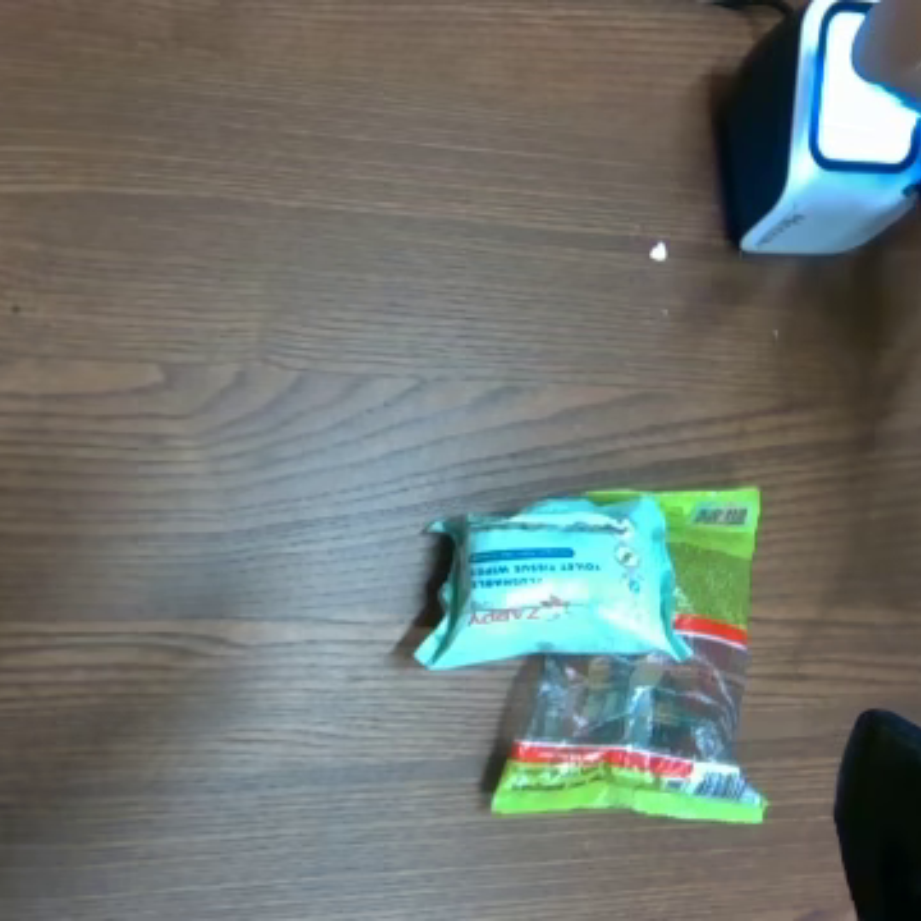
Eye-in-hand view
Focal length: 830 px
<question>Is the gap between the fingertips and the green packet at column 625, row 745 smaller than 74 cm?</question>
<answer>yes</answer>
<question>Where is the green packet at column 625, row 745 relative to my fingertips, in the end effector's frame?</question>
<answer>right 11.6 cm, down 23.1 cm, forward 23.4 cm</answer>
